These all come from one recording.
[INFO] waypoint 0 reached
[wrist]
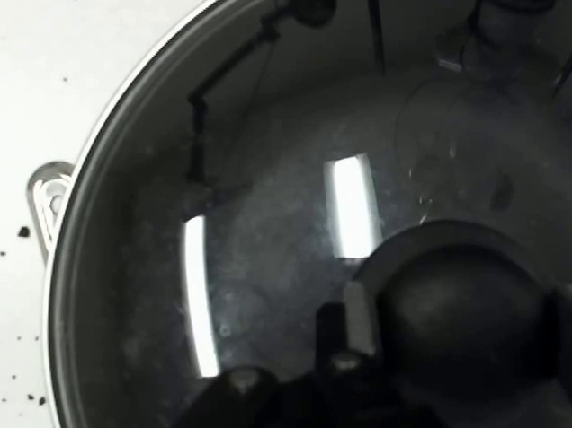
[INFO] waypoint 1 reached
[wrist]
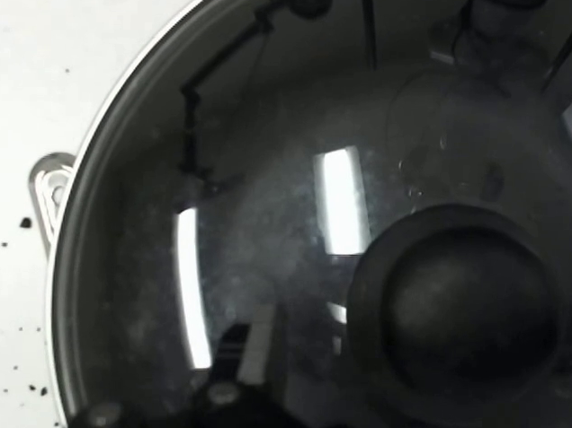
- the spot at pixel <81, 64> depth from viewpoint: 34.9 cm
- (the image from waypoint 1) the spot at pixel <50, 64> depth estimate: 35.0 cm
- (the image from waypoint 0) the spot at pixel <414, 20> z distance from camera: 21.2 cm
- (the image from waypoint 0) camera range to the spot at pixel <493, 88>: 20.9 cm
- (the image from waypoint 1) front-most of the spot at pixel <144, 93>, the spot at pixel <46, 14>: The spot at pixel <144, 93>
